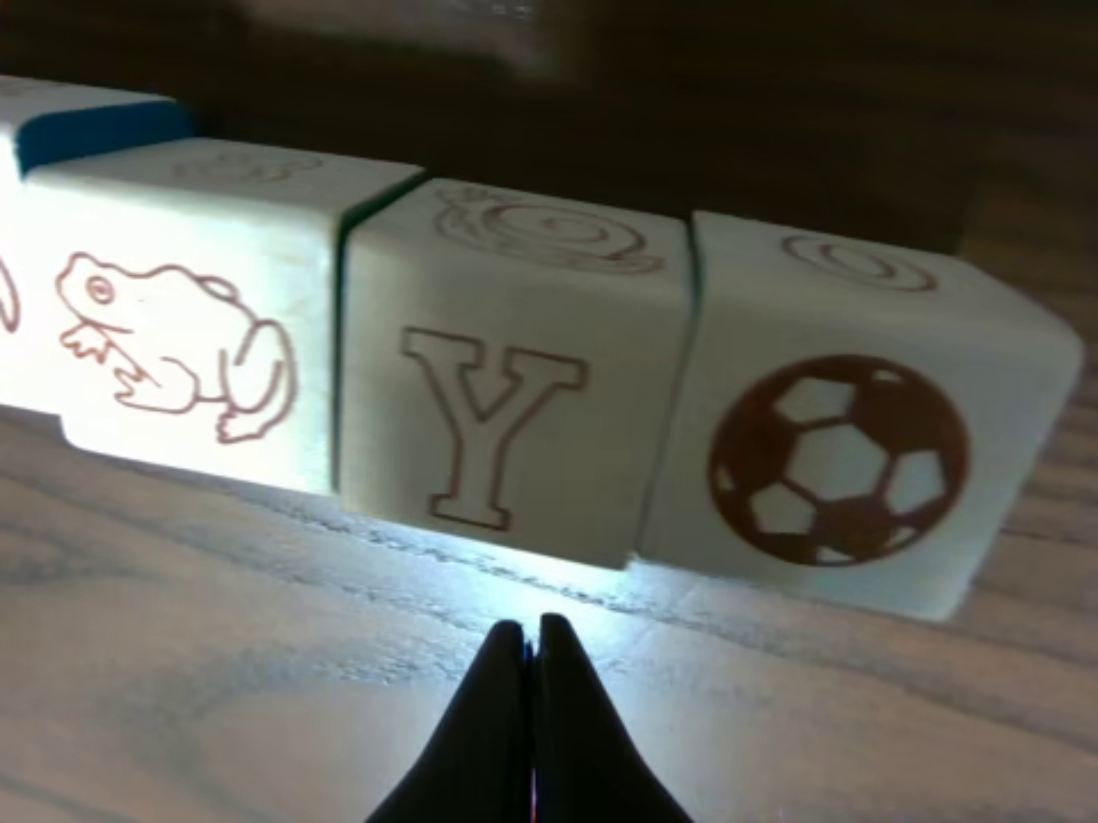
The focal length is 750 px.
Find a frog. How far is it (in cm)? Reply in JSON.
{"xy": [191, 350], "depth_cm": 7.0}
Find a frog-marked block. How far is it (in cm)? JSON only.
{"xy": [191, 225], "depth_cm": 6.5}
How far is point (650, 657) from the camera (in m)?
0.114
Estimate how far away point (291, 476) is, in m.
0.074
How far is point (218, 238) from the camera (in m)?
0.065
